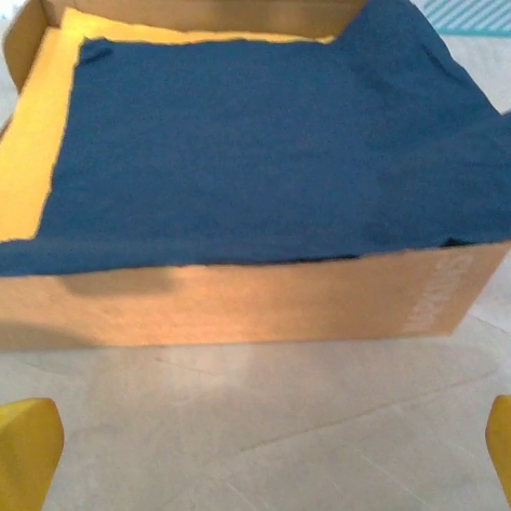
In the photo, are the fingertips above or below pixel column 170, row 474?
Above.
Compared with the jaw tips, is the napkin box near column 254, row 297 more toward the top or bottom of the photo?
Top.
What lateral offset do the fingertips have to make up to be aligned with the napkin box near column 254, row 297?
0.6 cm to the left.
